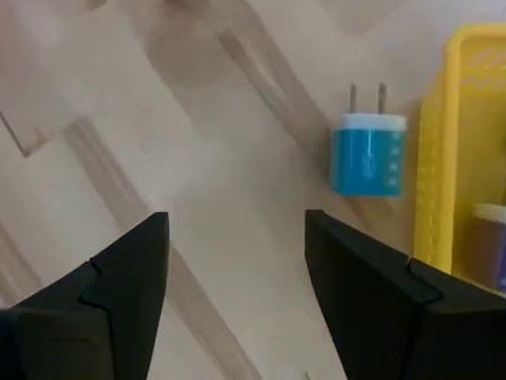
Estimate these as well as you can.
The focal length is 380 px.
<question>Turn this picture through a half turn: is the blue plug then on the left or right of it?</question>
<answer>left</answer>
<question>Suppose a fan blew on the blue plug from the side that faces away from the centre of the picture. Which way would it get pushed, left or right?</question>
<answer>left</answer>
